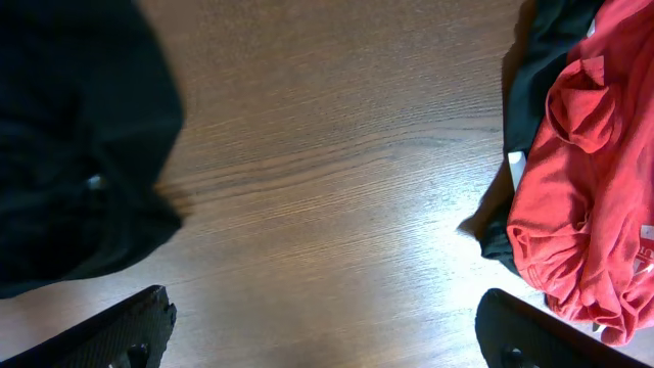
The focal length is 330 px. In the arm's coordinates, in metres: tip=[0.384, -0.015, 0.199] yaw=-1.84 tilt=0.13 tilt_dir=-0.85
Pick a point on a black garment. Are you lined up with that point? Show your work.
Black garment: pixel (92, 106)
Going straight down, the gripper lands at: (308, 148)
Error right in the picture ≈ -0.173 m
Error up in the picture ≈ 0.037 m
Picture right, in the arm's axes = (cos(yaw), sin(yaw)) = (cos(-1.84), sin(-1.84)) = (-0.266, -0.964)
Picture up, in the arm's axes = (-sin(yaw), cos(yaw)) = (0.964, -0.266)
Move = error right · picture right + error up · picture up = -0.173 · (-0.266, -0.964) + 0.037 · (0.964, -0.266) = (0.082, 0.157) m
Goal = tip + move = (0.384, -0.015) + (0.082, 0.157) = (0.466, 0.142) m
Distance to move = √(0.082² + 0.157²) = 0.177 m
Lined up (within 0.02 m)? 0.177 ≥ 0.02, so no
